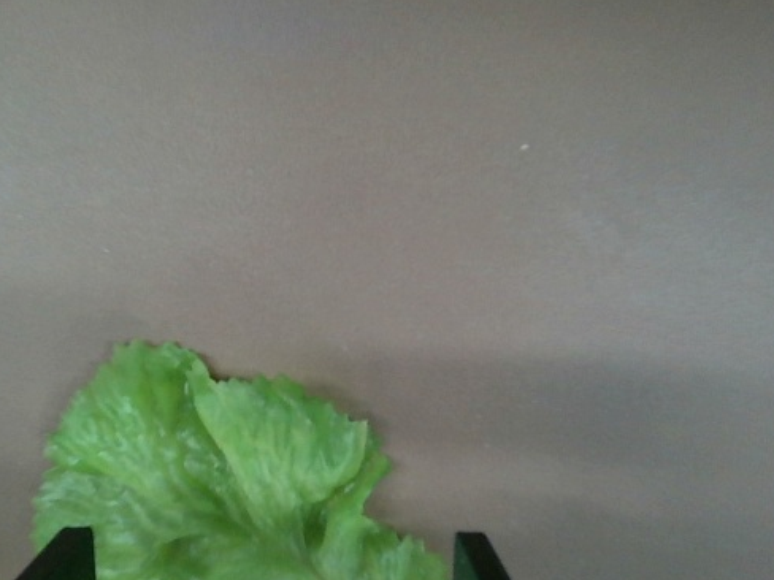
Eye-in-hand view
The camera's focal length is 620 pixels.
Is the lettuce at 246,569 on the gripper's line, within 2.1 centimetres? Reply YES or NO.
NO
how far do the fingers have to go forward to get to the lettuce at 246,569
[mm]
51
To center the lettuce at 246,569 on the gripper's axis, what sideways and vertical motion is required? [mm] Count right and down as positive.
(-14, 34)
